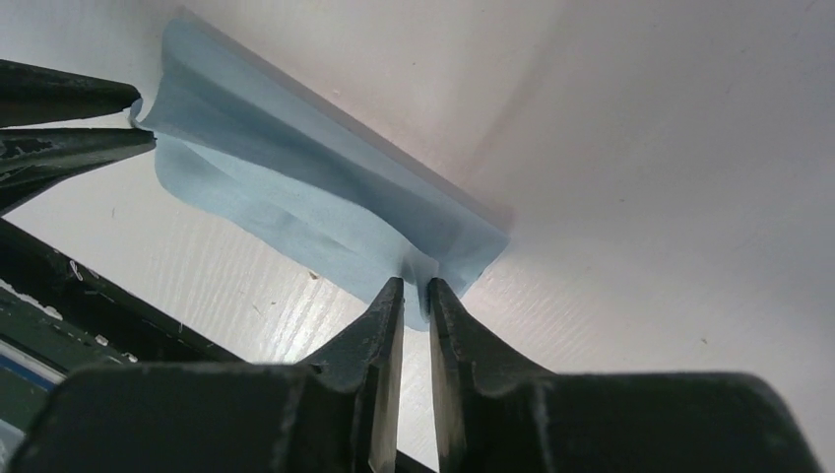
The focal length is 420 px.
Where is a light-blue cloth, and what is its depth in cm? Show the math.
Position in the image: (262, 162)
Endpoints: (158, 92), (467, 287)
Span in the image = √((467 − 158)² + (287 − 92)²) = 365 px
True span ≈ 13.5 cm
Depth = focal length × true span / span in the image = 420 × 13.5 / 365 = 15.5 cm
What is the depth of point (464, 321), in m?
0.10
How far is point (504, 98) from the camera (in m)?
0.13
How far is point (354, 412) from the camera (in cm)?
4.5
